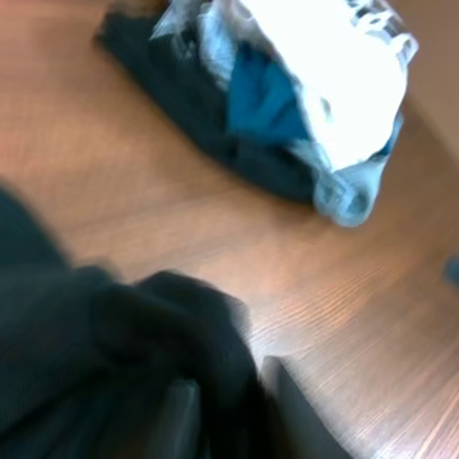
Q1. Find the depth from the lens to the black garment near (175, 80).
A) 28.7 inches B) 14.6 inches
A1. B) 14.6 inches

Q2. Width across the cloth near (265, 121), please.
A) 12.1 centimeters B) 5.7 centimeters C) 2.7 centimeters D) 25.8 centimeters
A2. B) 5.7 centimeters

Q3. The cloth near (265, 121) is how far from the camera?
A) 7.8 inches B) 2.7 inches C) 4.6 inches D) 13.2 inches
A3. D) 13.2 inches

